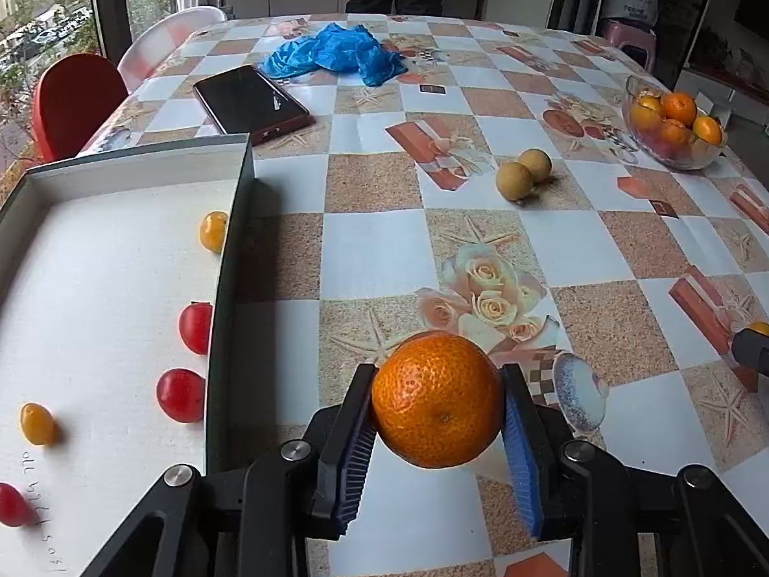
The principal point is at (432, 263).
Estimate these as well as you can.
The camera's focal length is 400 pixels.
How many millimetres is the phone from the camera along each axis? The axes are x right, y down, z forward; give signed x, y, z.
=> (-179, -154, 308)
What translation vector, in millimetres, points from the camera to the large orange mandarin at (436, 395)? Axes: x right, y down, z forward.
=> (-1, 30, 94)
